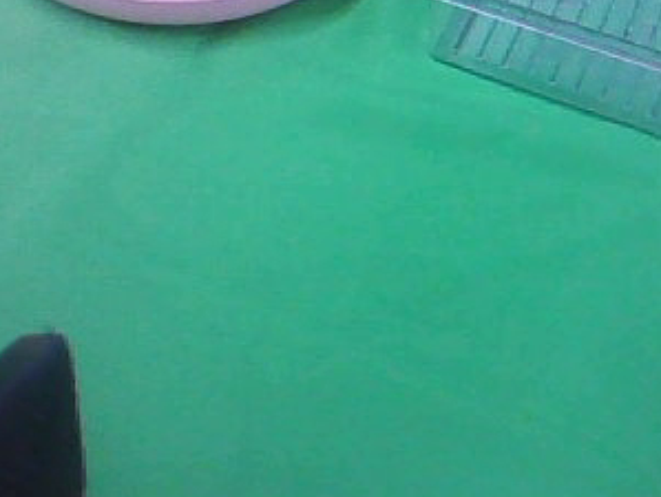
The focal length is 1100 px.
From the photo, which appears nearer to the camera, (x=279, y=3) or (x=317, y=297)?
(x=317, y=297)

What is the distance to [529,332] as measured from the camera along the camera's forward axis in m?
0.391

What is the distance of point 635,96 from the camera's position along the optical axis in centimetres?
43.6

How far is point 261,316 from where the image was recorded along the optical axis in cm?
39.2

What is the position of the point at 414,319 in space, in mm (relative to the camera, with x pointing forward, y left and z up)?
(393, -30, -25)

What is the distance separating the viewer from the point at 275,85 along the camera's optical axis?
44.7 cm

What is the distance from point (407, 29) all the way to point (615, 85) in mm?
91

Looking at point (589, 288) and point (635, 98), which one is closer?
point (589, 288)

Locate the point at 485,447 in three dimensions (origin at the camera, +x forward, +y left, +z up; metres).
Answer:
(0.370, -0.051, -0.064)

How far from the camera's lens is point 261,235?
40.9 centimetres

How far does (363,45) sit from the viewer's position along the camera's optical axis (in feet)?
1.507

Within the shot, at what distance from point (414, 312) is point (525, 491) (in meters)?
0.070

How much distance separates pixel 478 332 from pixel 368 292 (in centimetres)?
4.1

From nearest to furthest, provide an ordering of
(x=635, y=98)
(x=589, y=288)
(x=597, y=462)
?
(x=597, y=462) → (x=589, y=288) → (x=635, y=98)

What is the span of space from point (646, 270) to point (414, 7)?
0.153 meters

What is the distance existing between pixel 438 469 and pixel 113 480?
102 mm

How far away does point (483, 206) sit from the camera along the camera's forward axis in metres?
0.419

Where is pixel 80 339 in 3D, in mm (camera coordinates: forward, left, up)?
(386, 85, -30)

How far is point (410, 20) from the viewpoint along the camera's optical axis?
46.7cm

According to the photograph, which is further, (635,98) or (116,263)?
(635,98)

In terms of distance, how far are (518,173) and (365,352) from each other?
0.097 metres

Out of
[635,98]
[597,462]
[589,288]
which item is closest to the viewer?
[597,462]

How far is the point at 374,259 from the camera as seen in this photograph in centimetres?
40.5
